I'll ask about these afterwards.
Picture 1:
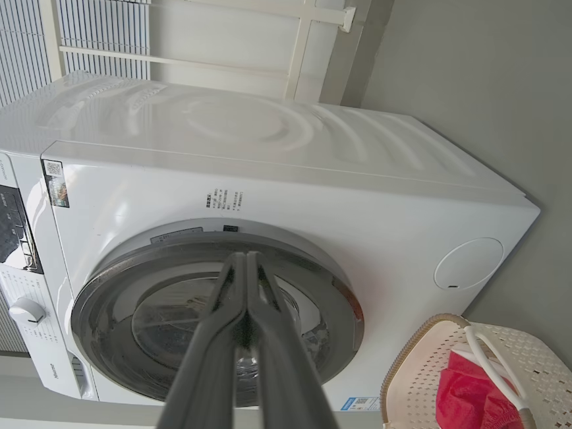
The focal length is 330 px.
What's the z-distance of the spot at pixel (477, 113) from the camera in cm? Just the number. 68.7
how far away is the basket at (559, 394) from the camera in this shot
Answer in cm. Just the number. 39.2
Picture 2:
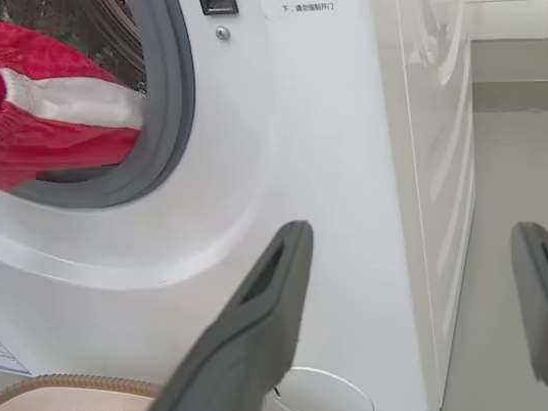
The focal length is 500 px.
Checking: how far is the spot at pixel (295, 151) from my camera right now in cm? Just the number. 33.0
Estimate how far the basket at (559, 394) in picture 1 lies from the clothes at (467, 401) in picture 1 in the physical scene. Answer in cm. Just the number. 13.2
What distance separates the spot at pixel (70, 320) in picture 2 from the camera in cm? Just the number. 58.0
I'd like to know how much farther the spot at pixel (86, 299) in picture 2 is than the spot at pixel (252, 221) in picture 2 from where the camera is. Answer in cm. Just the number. 15.3
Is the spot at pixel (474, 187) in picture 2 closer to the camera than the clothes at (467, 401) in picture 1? no
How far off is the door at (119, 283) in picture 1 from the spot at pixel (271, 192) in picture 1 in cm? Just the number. 25.0
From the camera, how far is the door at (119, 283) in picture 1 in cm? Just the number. 42.4
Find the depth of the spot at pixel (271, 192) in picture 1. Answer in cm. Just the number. 43.1
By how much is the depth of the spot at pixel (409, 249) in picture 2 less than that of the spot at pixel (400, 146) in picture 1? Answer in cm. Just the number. 28.0
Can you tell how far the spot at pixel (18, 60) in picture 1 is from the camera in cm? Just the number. 105.0
